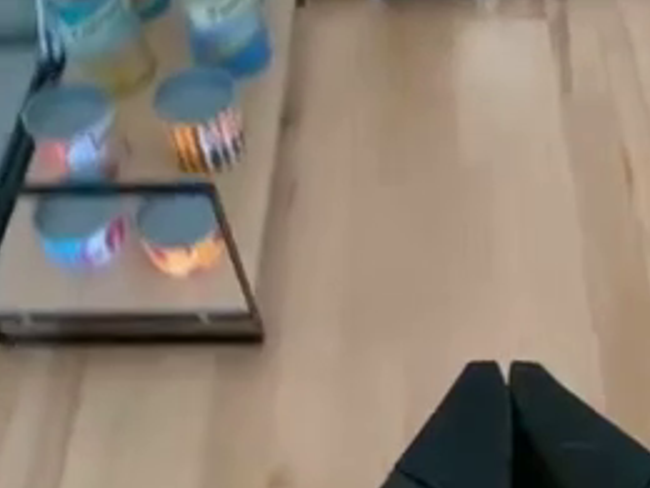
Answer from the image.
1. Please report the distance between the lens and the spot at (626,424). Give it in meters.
about 0.546 meters
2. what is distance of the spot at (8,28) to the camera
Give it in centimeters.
about 223.7 centimeters
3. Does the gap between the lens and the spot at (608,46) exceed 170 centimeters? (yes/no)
no
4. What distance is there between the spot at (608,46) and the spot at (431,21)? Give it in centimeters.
about 17.9 centimeters
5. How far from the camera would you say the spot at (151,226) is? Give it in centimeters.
about 59.8 centimeters
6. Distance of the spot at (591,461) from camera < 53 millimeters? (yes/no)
no
